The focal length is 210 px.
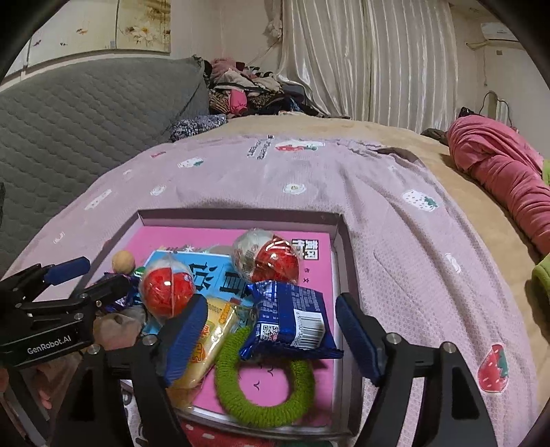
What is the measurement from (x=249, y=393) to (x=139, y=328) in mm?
113

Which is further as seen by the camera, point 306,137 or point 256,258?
point 306,137

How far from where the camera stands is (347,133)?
790 mm

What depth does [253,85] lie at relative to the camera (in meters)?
1.408

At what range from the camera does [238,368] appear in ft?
0.427

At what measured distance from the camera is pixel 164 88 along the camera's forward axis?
83.9cm

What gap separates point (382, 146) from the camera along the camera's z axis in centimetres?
52.7

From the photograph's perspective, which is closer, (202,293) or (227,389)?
(227,389)

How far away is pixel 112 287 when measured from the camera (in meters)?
0.127

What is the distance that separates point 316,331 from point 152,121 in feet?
3.727

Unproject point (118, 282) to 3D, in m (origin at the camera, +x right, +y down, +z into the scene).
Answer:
(-0.124, 0.033, 0.134)

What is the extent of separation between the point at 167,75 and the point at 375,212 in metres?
1.339

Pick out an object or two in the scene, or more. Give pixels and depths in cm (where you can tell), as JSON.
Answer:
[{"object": "box", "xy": [344, 248], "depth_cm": 21.7}, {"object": "green ring", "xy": [265, 382]}]

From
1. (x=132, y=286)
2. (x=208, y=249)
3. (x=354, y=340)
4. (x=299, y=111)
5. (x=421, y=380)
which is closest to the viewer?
(x=354, y=340)

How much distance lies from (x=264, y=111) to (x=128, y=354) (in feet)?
5.717

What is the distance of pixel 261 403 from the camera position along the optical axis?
11.9 centimetres

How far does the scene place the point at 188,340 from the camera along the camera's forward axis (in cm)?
8.3

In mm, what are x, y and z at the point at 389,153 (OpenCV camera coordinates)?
(328, -244, 491)
